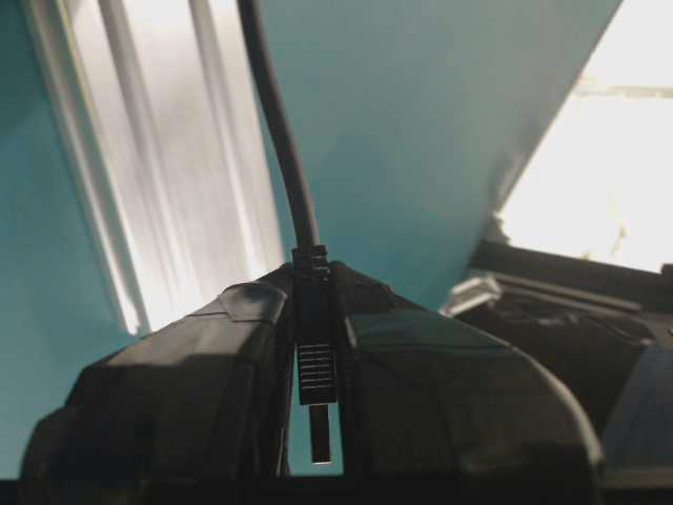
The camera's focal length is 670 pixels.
The camera's distance to the surface at [232, 93] comes out to 23.0 cm.
Seen from the camera, the surface at [661, 86] lies at a depth of 150.5 cm.
The camera is separated from the surface at [508, 248] by 38.2 cm.
The segment joining the surface at [215, 60] and the surface at [181, 274] has a length of 7.4 cm.
The distance from the camera to the surface at [215, 60] is 22.4 cm.
Measured point to point, the surface at [232, 93] and the surface at [661, 86] are 153.4 cm apart.
